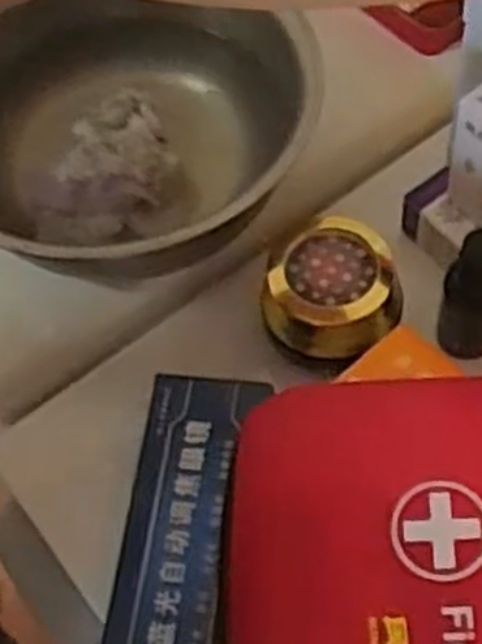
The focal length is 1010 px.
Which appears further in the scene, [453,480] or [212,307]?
[212,307]

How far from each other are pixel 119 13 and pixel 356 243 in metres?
0.212

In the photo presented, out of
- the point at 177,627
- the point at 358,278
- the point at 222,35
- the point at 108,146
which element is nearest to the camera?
the point at 177,627

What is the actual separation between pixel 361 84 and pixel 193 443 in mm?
267

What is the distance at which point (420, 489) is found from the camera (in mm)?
345

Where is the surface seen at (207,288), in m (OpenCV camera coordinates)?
(-0.017, -0.017, 0.534)

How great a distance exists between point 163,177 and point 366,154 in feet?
0.419

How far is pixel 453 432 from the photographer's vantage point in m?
0.353

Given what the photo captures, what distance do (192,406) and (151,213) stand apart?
0.111 metres

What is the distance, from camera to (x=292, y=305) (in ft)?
1.516

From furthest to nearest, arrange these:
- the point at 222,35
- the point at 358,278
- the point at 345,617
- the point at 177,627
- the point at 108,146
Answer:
the point at 222,35
the point at 108,146
the point at 358,278
the point at 177,627
the point at 345,617

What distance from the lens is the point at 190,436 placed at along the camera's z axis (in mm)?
458

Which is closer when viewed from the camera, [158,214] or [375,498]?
[375,498]

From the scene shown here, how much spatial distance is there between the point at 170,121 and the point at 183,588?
9.95 inches

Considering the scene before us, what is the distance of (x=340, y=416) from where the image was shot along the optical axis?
36.1cm

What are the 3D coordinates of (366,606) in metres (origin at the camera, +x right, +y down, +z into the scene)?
(0.041, 0.094, 0.331)

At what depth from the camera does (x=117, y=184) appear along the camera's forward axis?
0.520 meters

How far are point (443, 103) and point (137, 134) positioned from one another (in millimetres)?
185

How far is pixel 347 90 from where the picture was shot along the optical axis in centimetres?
61.0

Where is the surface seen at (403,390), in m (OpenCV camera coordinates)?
(0.059, 0.025, 0.364)

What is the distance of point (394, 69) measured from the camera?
60.6 cm

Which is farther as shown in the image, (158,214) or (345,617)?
(158,214)

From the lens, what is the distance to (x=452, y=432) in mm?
353
